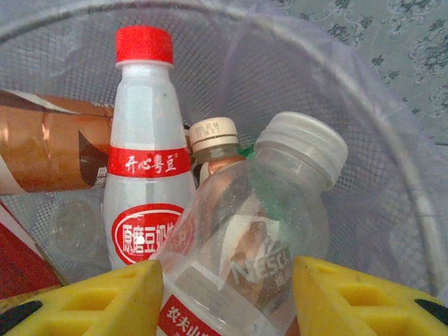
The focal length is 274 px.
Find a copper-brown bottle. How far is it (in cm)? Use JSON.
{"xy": [49, 150], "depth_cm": 13.8}
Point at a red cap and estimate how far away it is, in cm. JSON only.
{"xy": [144, 45], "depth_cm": 13.4}
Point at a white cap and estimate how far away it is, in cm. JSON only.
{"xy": [305, 143], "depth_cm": 13.1}
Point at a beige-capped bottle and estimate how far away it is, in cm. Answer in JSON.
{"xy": [213, 137], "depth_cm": 16.5}
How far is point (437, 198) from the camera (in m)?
0.09
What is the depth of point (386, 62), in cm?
28.5
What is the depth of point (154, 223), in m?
0.14
